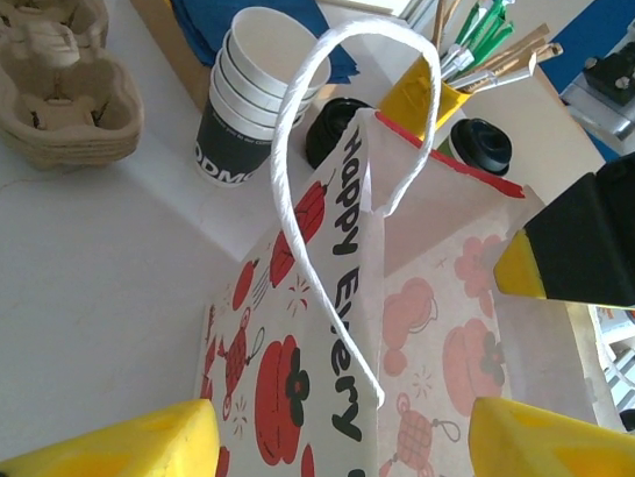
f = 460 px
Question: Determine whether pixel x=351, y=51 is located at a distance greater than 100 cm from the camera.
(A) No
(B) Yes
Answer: A

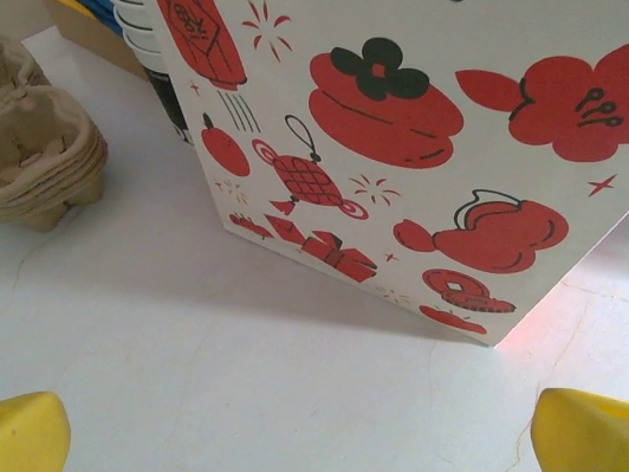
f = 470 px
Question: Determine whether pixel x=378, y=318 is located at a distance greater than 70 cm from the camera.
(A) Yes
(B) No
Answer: B

